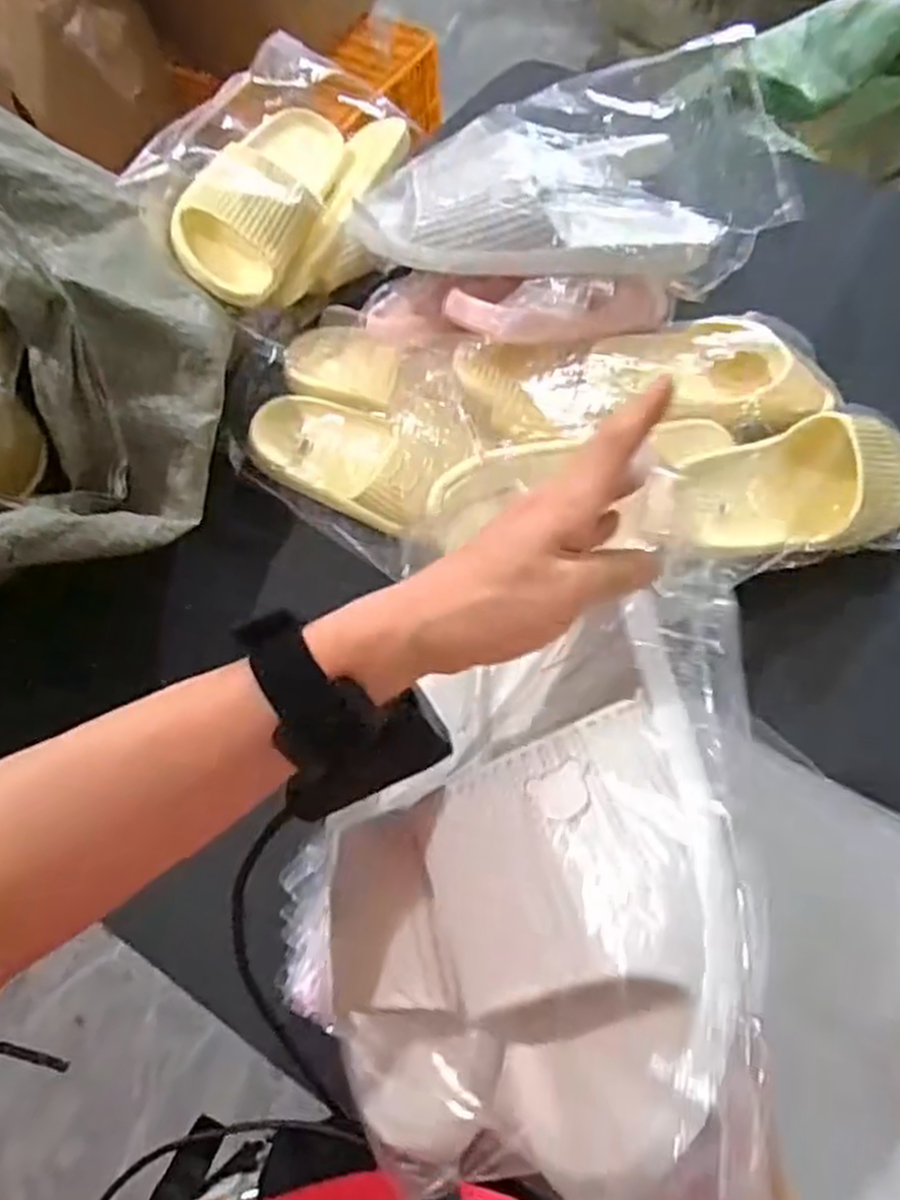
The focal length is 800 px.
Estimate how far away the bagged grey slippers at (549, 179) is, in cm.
65.0
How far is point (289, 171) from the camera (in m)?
0.649
